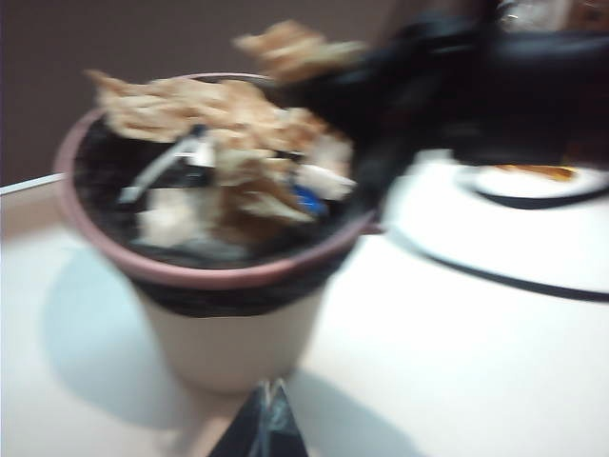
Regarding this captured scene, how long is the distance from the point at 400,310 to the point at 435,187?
0.888 feet

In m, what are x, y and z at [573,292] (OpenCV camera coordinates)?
(0.367, 0.089, 0.611)

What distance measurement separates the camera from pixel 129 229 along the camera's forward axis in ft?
1.038

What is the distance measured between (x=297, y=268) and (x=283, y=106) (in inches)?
8.18

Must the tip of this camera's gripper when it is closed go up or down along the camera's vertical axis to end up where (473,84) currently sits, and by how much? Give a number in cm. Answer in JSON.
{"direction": "up", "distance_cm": 10.1}

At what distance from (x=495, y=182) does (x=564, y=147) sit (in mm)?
623

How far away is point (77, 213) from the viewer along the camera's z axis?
29.1 centimetres

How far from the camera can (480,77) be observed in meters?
0.187

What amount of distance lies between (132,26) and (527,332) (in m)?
0.643

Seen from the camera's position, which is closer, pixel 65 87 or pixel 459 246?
pixel 65 87

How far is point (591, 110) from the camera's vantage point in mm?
174

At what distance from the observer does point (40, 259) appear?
575mm

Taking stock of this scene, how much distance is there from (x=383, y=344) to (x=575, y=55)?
16.39 inches

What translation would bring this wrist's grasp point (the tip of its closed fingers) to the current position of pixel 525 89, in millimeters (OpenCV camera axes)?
(98, -96, 86)

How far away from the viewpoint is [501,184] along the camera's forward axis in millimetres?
764

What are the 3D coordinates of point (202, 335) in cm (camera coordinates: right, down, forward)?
(-9.2, 8.8, 35.9)

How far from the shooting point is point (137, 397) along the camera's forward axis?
1.524 ft

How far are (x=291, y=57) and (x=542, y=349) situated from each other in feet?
1.622

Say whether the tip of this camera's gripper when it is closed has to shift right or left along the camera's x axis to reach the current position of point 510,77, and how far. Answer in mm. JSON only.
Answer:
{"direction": "right", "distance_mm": 92}

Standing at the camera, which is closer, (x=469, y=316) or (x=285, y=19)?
(x=469, y=316)

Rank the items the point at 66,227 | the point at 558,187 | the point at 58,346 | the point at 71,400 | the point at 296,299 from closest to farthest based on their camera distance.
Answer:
1. the point at 296,299
2. the point at 71,400
3. the point at 58,346
4. the point at 66,227
5. the point at 558,187

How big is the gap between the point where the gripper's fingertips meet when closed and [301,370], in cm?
42.4

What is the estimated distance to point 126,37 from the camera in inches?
22.23

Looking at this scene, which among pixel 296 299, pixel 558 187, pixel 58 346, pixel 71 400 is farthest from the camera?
pixel 558 187

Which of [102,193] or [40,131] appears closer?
[102,193]

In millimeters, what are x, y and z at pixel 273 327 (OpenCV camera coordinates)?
(-32, 80, 355)

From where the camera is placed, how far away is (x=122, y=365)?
0.487 metres
